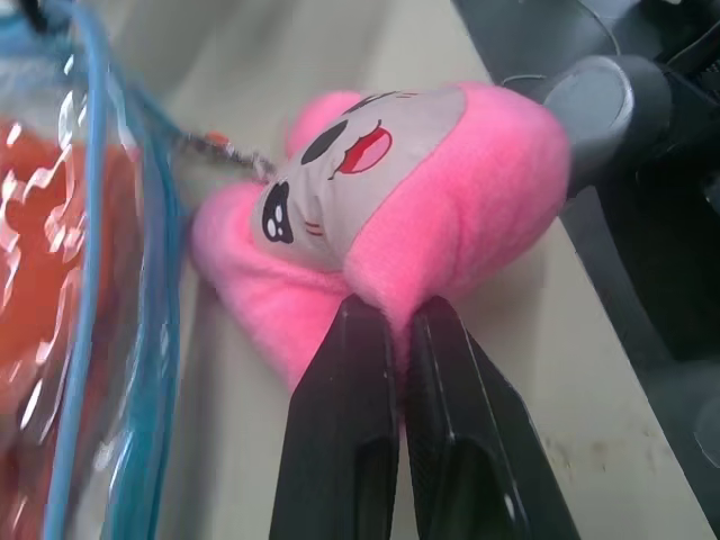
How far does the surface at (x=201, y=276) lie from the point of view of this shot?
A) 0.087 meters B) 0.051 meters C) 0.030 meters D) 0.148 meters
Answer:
D
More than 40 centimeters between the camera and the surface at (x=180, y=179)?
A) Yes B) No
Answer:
B
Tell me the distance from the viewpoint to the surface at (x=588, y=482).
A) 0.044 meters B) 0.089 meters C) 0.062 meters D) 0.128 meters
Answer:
D
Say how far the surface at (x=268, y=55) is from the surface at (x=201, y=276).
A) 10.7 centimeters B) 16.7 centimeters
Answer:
A
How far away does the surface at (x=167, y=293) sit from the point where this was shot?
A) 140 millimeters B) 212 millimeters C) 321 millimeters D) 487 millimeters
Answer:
A
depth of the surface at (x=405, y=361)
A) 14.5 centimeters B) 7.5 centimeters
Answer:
B
